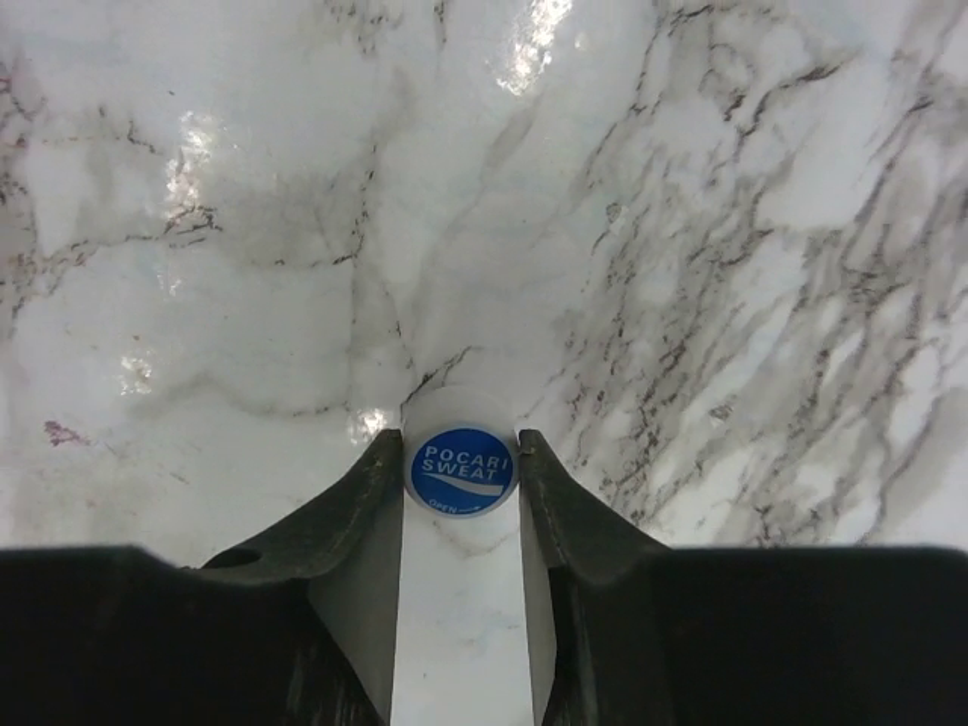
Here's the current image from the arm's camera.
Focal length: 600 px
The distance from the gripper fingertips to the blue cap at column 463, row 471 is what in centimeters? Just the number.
1.3
